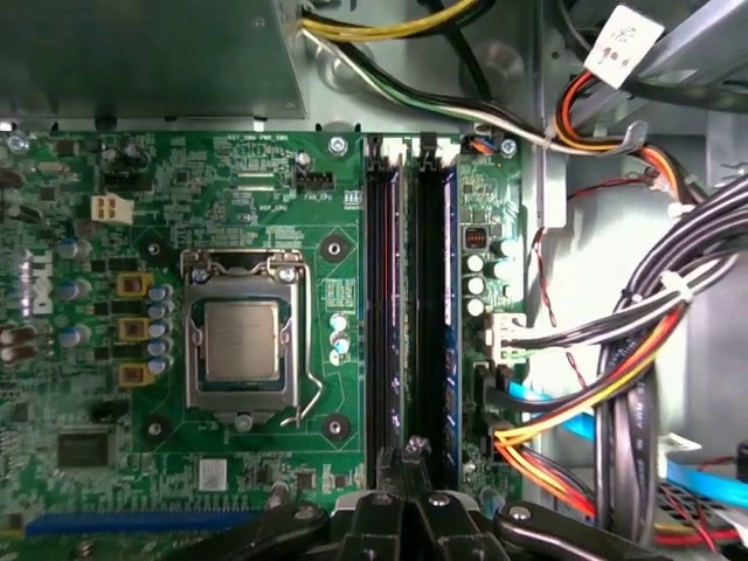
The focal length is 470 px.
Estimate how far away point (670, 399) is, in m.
0.220
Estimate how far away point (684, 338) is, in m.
0.220
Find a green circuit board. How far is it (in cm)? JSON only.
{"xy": [102, 435], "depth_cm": 19.0}
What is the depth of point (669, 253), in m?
0.152
